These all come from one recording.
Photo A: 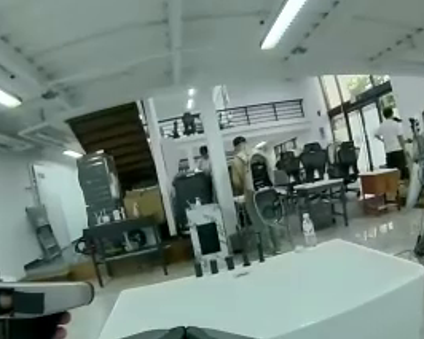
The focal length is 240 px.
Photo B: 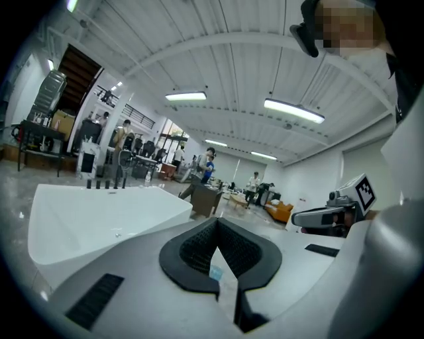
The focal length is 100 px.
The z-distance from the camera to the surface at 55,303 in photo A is 0.17 m.
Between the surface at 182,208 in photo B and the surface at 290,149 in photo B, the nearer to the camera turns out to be the surface at 182,208 in photo B.
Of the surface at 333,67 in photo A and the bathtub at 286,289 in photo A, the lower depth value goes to the bathtub at 286,289 in photo A.
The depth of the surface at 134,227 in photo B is 0.50 m.
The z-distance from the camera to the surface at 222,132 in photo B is 4.41 m.
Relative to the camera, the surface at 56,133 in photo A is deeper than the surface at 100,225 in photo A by 1.32 m.
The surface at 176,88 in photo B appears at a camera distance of 2.23 m.
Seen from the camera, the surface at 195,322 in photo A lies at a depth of 0.85 m.
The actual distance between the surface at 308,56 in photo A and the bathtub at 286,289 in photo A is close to 4.21 m.
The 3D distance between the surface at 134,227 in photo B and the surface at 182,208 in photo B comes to 0.60 m.
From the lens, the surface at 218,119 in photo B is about 3.37 m away.
